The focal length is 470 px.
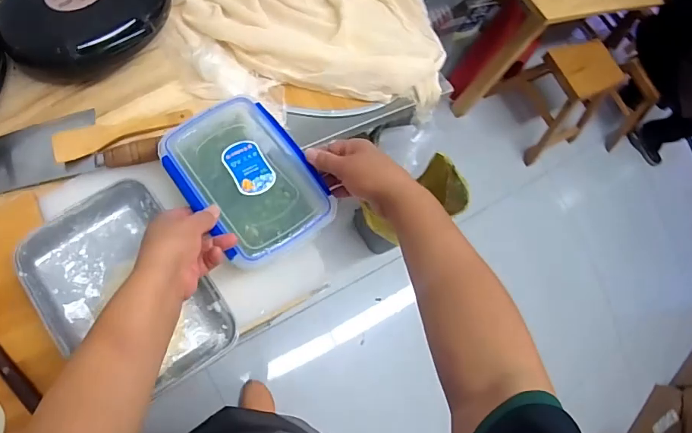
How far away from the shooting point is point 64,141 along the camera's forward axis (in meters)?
0.562

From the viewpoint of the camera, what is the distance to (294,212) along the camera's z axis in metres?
0.604

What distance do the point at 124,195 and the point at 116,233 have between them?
75mm

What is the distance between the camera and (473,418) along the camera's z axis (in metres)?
0.347

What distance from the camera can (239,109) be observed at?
0.594 m

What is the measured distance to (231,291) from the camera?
1.750 ft

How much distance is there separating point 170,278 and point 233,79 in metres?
0.397

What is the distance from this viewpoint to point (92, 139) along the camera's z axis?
0.574m

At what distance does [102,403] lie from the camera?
0.290 m

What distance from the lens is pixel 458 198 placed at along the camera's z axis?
1.370 metres

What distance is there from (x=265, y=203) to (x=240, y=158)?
0.239ft

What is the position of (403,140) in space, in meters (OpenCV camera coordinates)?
(0.126, -0.161, 0.984)

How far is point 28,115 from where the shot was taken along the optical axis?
1.864ft

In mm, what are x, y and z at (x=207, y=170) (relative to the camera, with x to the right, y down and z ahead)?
(-176, -62, 585)

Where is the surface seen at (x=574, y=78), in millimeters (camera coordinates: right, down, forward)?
(821, -502, 1444)
